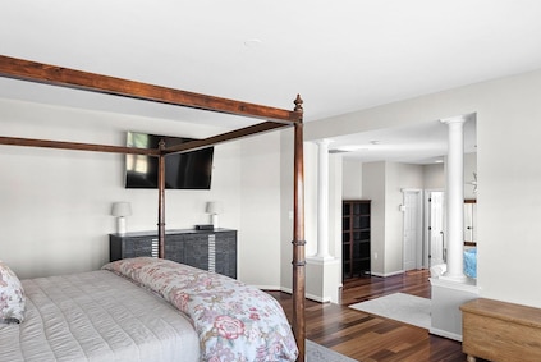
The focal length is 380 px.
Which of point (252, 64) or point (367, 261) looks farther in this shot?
point (367, 261)

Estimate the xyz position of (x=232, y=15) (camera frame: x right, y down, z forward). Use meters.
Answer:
(-0.23, -0.97, 2.28)

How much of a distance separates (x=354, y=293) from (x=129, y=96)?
5.01 meters

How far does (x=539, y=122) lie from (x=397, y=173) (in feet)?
14.7

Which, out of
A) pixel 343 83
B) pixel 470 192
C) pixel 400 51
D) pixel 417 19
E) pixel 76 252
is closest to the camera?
pixel 417 19

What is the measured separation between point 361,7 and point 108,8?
1.44 metres

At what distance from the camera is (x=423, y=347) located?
352 centimetres

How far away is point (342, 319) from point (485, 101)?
8.82 ft

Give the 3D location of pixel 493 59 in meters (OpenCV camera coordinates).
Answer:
(1.71, -0.93, 3.03)

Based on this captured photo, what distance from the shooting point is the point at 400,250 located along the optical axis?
770cm

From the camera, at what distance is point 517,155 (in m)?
3.37

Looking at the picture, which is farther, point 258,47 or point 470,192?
point 470,192

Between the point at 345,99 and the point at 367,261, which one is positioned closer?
the point at 345,99

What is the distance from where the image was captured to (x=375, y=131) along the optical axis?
14.8 feet

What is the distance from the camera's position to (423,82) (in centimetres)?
357

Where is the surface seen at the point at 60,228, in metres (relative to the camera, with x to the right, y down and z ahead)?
(-2.41, 0.55, 4.19)

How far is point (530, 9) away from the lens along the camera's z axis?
2.28 m

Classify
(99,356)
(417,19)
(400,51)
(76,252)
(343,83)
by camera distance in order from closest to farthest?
(99,356) < (417,19) < (400,51) < (343,83) < (76,252)

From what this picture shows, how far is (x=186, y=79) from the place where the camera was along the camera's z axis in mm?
3423

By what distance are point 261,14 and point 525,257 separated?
2953mm

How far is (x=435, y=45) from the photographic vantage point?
108 inches

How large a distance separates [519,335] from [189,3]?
10.9 feet

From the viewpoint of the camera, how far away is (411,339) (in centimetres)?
371
